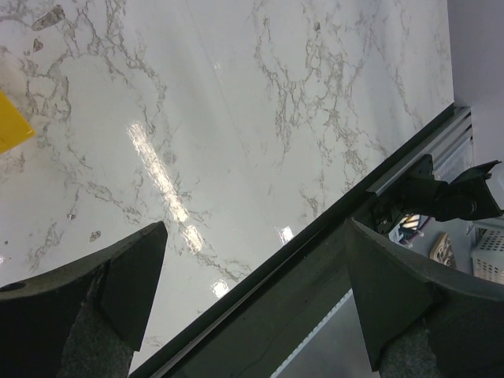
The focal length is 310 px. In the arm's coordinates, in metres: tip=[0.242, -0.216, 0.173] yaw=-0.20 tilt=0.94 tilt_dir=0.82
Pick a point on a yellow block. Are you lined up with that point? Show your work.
Yellow block: at (16, 130)
Spot straight below the gripper: (151, 193)
Gap right in the picture: about -0.092 m
Gap up in the picture: about 0.050 m
Picture right, in the arm's axes = (cos(yaw), sin(yaw)) = (cos(-0.20), sin(-0.20)) = (0.980, -0.199)
Picture up, in the arm's axes = (-sin(yaw), cos(yaw)) = (0.199, 0.980)
Move = gap right * picture right + gap up * picture up = -0.092 * (0.980, -0.199) + 0.050 * (0.199, 0.980) = (-0.080, 0.067) m
Target = tip + move = (0.242, -0.216) + (-0.080, 0.067) = (0.162, -0.149) m
Distance to move = sqrt((-0.080)^2 + 0.067^2) = 0.104 m
Lined up (within 0.02 m)? 0.104 >= 0.02, so no
